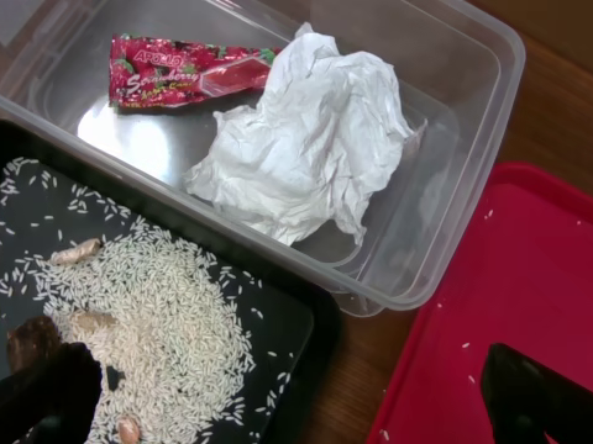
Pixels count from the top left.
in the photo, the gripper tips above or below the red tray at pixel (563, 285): below
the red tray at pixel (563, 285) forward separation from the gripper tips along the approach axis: 19.5cm
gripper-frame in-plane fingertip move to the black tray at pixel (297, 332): 0.5cm right, 12.4cm down
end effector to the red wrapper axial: 25.0cm
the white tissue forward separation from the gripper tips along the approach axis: 18.8cm
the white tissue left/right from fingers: 0.9cm right
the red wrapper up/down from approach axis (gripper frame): 4.1cm up
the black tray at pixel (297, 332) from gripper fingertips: 19.6cm
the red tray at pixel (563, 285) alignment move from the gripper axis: 22.0cm right, 11.4cm down
